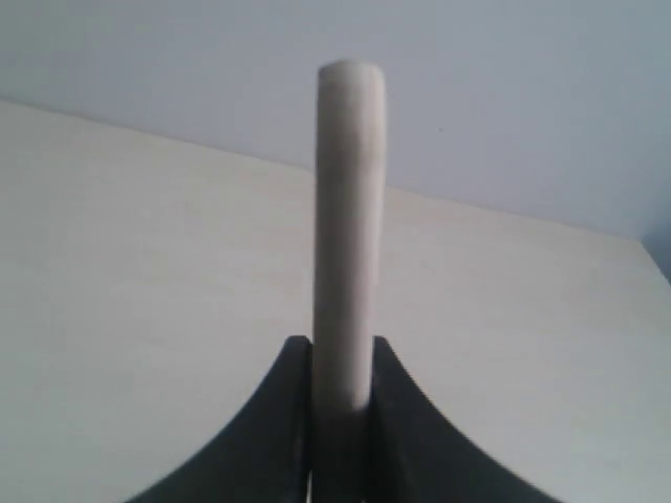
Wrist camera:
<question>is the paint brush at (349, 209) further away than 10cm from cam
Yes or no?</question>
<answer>no</answer>
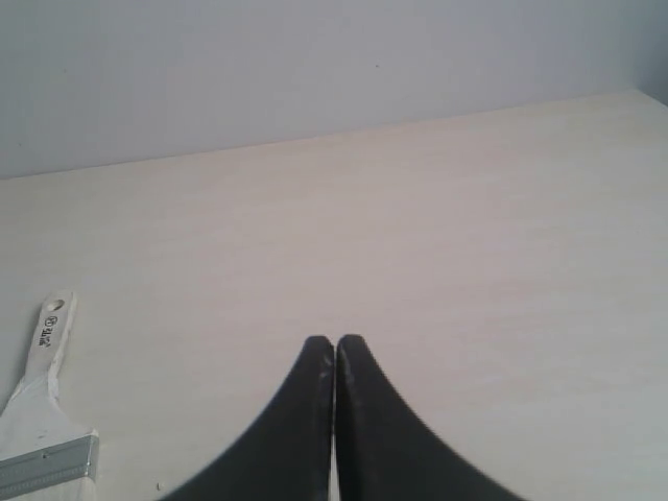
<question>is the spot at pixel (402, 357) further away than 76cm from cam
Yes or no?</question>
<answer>no</answer>
